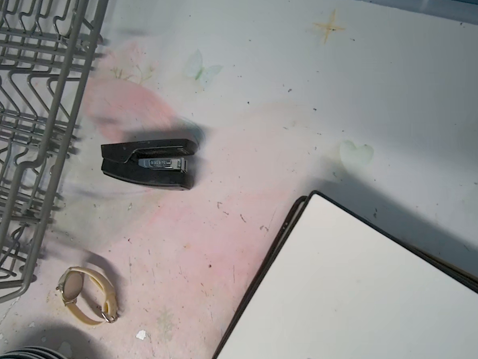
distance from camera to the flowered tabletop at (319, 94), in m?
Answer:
0.289 m
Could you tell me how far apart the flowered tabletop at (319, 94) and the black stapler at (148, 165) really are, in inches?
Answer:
7.8 in
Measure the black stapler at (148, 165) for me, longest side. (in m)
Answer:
0.096 m
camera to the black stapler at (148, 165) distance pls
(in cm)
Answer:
29.4 cm
